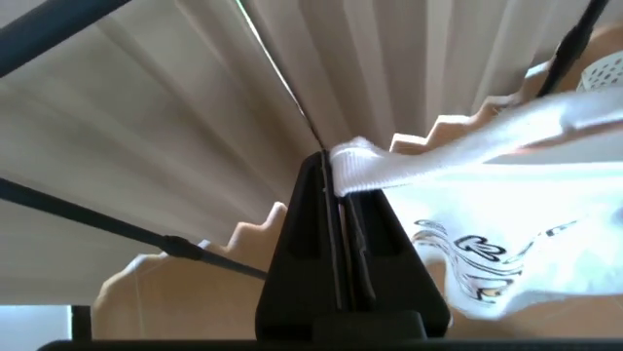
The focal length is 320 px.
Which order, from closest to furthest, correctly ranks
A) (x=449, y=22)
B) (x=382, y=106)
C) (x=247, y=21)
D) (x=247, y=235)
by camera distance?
(x=247, y=21)
(x=449, y=22)
(x=382, y=106)
(x=247, y=235)

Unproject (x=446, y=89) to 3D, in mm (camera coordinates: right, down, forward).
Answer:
(454, -283, 1027)

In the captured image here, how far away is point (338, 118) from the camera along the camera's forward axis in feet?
3.246

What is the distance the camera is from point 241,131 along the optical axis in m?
0.866

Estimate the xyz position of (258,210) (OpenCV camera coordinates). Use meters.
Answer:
(-0.195, 0.135, 1.255)

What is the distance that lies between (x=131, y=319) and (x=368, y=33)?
1465 mm

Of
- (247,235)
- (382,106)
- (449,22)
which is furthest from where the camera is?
(247,235)

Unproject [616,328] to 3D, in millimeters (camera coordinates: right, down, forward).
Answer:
(923, 454, 938)

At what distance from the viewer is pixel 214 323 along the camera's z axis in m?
1.259

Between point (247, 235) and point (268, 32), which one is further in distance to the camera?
point (247, 235)

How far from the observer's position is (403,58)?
84.9cm

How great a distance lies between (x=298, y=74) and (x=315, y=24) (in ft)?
0.431

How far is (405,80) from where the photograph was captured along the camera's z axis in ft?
3.059

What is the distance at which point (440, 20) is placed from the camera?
0.773 metres

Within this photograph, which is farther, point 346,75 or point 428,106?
point 428,106

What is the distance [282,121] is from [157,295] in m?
1.026

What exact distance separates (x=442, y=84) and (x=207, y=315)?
4.040 ft

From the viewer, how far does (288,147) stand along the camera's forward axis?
101.2 centimetres

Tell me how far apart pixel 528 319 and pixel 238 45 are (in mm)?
1153

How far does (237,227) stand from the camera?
129.8cm

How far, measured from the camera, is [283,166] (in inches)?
42.46

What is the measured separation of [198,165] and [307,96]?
1.189 feet

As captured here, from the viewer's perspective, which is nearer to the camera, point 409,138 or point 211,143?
point 211,143
